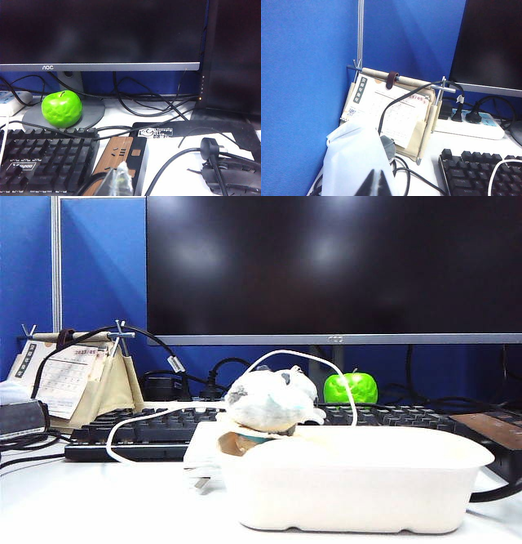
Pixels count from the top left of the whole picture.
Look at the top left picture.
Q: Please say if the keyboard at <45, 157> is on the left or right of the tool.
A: left
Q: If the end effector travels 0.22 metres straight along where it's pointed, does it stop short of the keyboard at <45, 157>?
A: nope
